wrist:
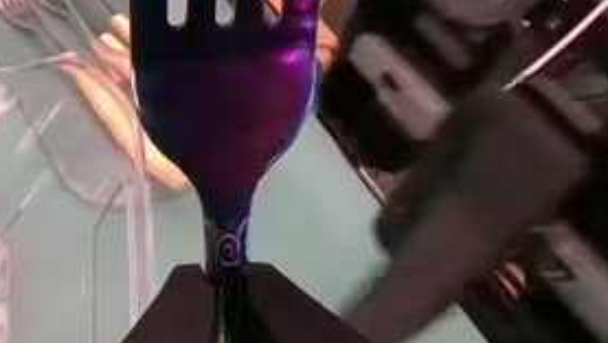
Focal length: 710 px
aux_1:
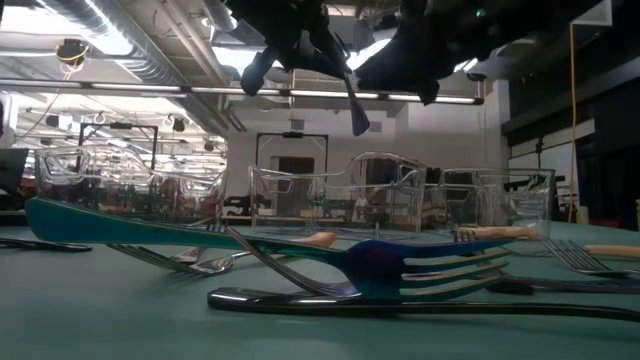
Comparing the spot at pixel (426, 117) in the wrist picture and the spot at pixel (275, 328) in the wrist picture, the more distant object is the spot at pixel (426, 117) in the wrist picture.
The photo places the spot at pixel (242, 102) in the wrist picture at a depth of 3.8 in.
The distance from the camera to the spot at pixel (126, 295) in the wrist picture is 14.2 in.
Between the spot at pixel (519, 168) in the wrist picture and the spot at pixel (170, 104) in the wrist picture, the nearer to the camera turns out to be the spot at pixel (170, 104) in the wrist picture.
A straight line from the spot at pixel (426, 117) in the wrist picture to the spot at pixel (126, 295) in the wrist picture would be 9.0 in long.
